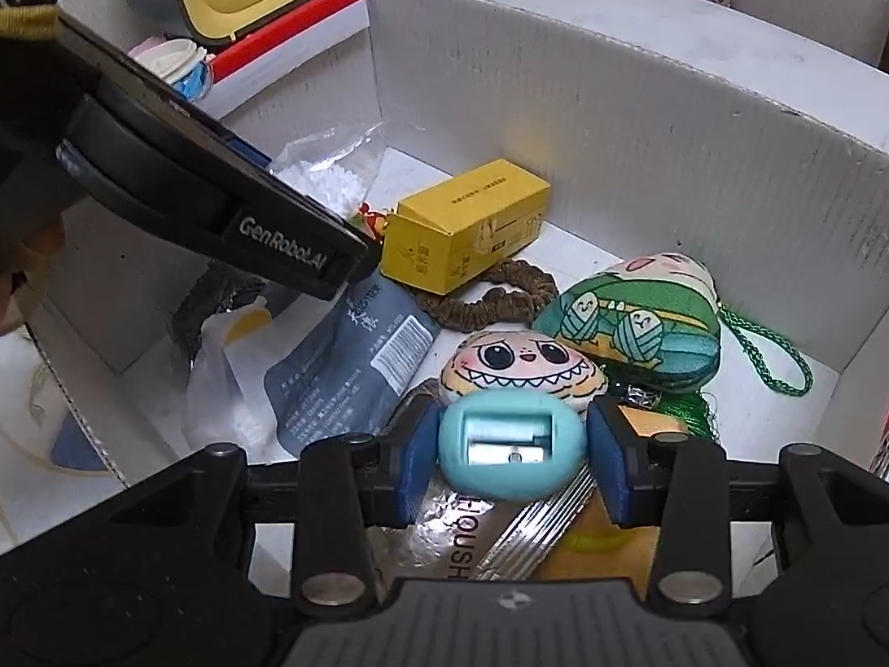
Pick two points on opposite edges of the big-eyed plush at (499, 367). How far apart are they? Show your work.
Physical span: about 5.0 cm
Edges: (445, 365), (600, 372)
Span in pixels = sqrt((600 - 445)^2 + (372 - 365)^2) = 155 px
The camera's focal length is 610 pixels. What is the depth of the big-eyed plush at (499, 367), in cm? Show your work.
Distance = focal length * physical span / span in pixels = 610 * 5.0 / 155 = 19.7 cm
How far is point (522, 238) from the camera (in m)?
0.28
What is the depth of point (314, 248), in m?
0.14
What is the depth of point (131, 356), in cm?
24.4
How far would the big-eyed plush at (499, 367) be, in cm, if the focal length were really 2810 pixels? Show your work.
Distance = focal length * physical span / span in pixels = 2810 * 5.0 / 155 = 90.6 cm
